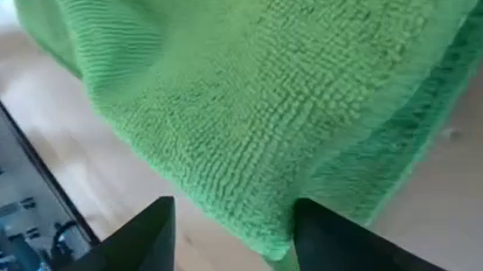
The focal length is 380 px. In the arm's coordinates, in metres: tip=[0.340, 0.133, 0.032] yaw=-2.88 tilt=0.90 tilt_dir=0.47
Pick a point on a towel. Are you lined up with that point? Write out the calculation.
Towel: at (271, 54)
Going straight down, the gripper lands at: (242, 208)
Offset right in the picture ≈ -0.013 m (measured parallel to the ground, though from here the point appears right of the landing spot)
Offset up in the picture ≈ 0.038 m
Picture right, in the arm's axes = (cos(yaw), sin(yaw)) = (cos(-2.88), sin(-2.88)) = (-0.966, -0.259)
Picture up, in the arm's axes = (-sin(yaw), cos(yaw)) = (0.259, -0.966)
Move = offset right × picture right + offset up × picture up = -0.013 × (-0.966, -0.259) + 0.038 × (0.259, -0.966) = (0.022, -0.033) m
Target = tip + move = (0.340, 0.133) + (0.022, -0.033) = (0.362, 0.100) m
Length of the move = √(0.022² + (-0.033)²) = 0.040 m
Lined up (within 0.02 m)? 0.040 ≥ 0.02, so no
